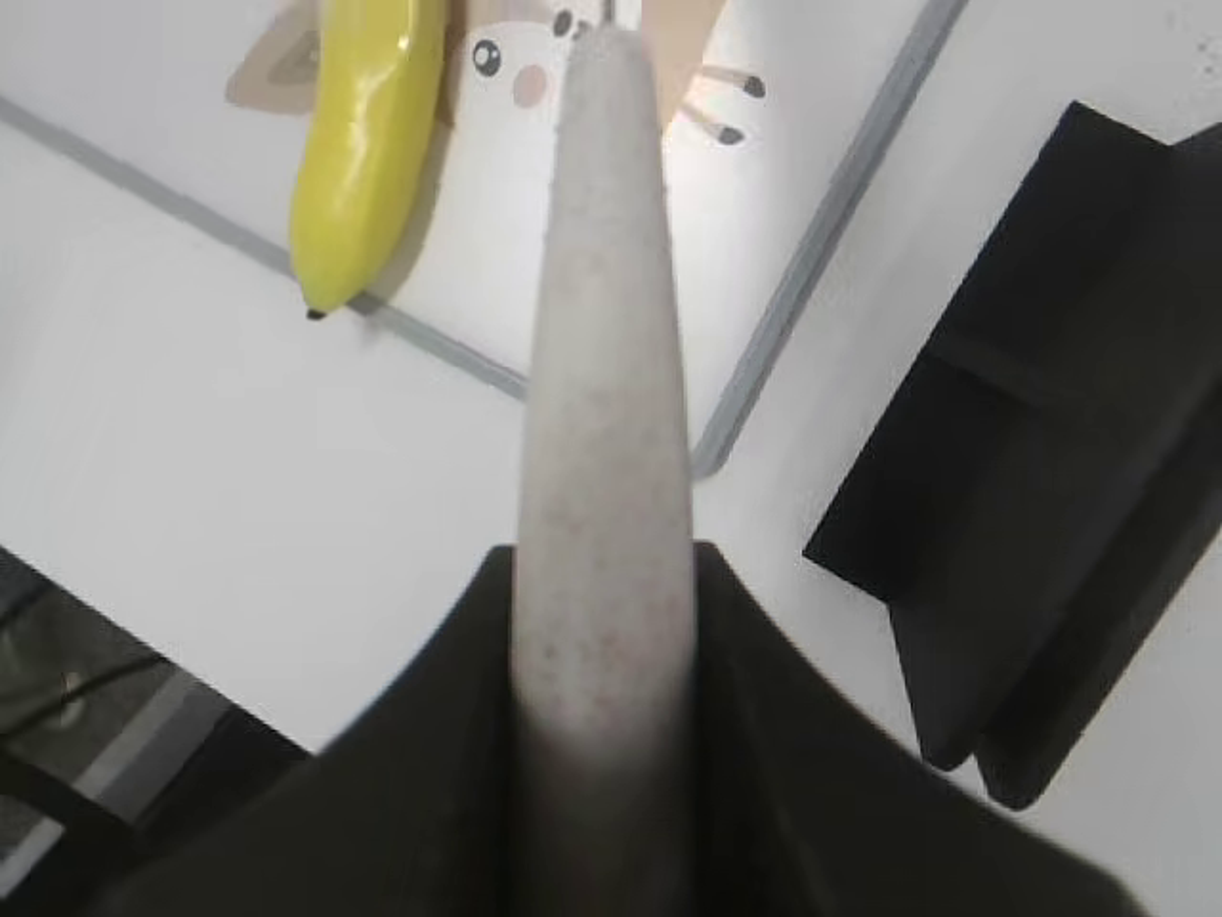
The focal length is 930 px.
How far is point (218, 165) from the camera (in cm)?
32.8
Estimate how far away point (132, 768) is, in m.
0.606
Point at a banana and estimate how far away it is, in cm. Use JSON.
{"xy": [384, 46], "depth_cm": 27.6}
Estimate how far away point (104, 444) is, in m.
0.360
